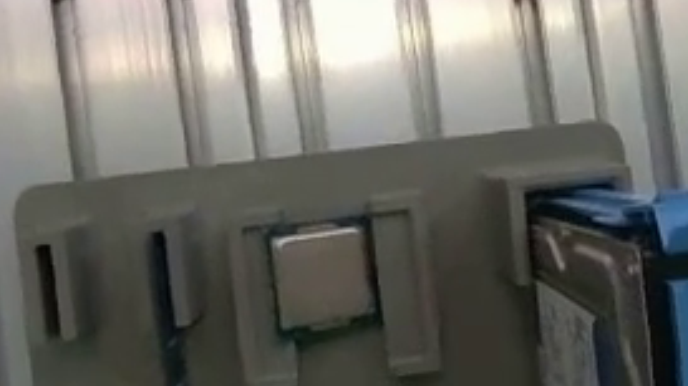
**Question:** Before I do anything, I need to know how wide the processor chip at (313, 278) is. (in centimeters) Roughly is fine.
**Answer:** ~3 centimeters

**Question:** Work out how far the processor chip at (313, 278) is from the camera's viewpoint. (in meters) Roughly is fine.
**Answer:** ~0.33 meters

